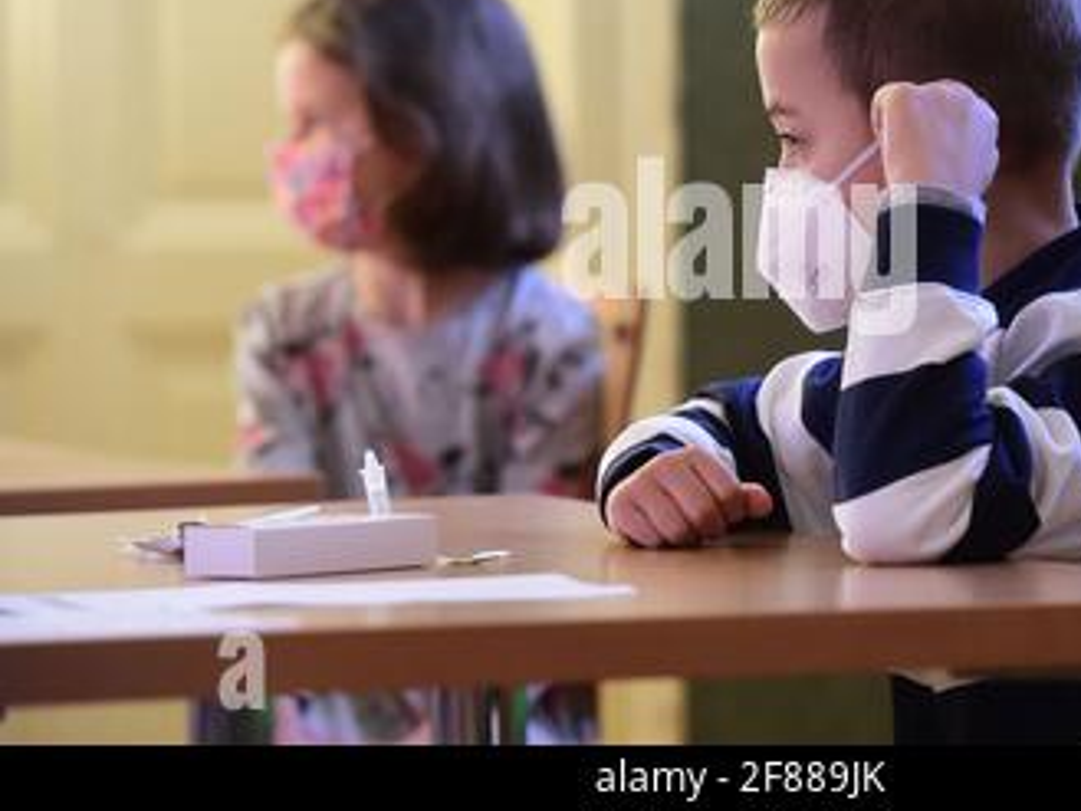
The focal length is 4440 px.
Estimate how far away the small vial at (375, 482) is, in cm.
206.7
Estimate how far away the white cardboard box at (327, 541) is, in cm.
195.8
